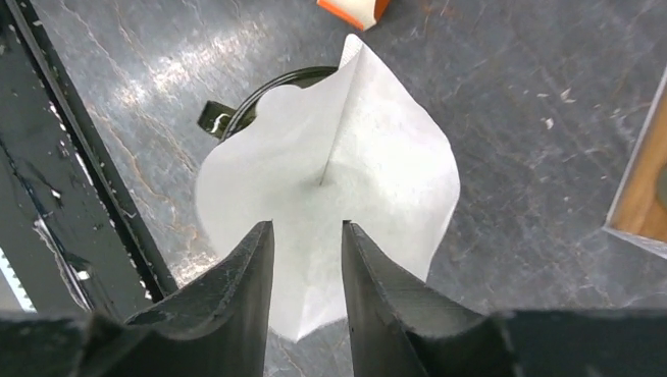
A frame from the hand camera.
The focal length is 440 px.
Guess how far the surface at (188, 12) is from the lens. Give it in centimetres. 35.5
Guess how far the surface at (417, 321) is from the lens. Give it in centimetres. 7.1
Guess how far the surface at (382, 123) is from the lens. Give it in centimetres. 17.4
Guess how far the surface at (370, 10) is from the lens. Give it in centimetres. 32.5
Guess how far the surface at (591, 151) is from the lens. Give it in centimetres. 36.1
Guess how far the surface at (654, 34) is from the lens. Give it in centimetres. 34.2
